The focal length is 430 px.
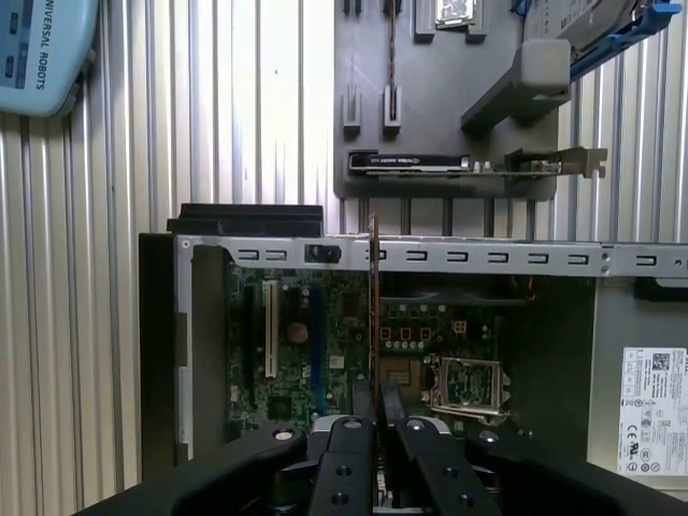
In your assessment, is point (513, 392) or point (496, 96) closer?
point (496, 96)

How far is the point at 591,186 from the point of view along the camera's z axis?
398 millimetres

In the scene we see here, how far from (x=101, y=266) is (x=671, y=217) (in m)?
0.543

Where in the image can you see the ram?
[373,289]

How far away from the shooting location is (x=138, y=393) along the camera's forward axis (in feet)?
1.334

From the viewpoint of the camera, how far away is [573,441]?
0.873ft

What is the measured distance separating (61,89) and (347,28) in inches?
9.92

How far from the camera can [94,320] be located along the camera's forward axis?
0.403 meters

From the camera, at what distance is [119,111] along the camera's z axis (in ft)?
1.280

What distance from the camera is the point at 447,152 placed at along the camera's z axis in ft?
1.272

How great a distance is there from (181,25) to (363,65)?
0.564 feet

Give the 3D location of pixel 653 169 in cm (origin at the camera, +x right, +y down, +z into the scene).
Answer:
(29.2, -8.8, 39.7)

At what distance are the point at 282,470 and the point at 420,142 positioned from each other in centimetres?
33.7

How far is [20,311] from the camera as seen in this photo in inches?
15.89

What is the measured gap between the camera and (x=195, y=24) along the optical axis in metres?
0.386

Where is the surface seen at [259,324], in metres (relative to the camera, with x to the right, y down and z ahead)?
(-0.077, 0.056, 0.385)

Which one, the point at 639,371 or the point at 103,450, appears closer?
the point at 639,371
